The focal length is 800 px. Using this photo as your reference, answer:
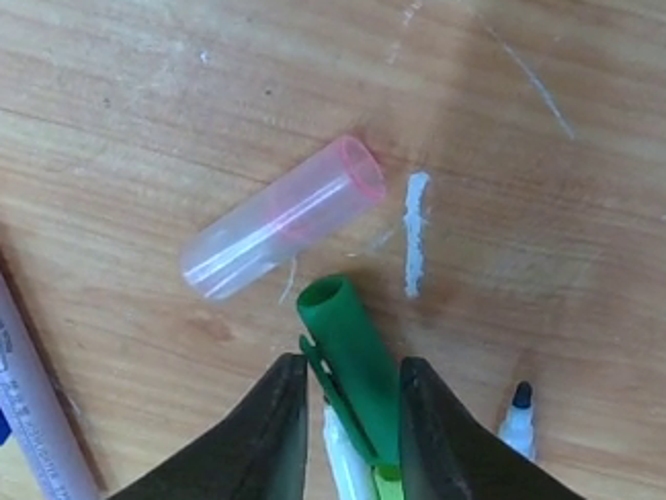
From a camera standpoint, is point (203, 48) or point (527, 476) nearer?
point (527, 476)

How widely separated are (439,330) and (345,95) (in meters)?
0.05

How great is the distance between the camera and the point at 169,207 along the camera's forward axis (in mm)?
149

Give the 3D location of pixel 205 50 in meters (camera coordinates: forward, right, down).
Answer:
(0.132, -0.021, -0.033)

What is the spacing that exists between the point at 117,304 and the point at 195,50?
0.06 m

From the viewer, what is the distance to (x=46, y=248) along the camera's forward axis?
0.16 m

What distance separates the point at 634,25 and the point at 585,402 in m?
0.07

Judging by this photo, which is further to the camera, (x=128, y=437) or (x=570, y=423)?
(x=128, y=437)

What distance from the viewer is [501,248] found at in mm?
142

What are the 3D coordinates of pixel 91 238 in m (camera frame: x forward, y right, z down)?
(0.156, -0.047, -0.002)

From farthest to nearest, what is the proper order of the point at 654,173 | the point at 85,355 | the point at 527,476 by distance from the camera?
1. the point at 85,355
2. the point at 654,173
3. the point at 527,476

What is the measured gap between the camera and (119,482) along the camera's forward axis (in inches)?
7.57

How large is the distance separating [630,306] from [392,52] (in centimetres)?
6.3

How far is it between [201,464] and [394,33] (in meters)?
0.07

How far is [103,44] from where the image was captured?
0.14 meters

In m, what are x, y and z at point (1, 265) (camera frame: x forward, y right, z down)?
(0.163, -0.067, 0.003)

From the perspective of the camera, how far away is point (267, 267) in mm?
142

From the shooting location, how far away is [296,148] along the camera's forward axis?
13.9cm

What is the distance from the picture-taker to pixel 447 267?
0.478ft

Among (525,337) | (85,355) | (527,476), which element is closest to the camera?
(527,476)

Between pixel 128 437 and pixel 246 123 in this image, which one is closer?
pixel 246 123

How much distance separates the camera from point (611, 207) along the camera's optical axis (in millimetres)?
134

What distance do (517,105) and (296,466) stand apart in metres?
0.07
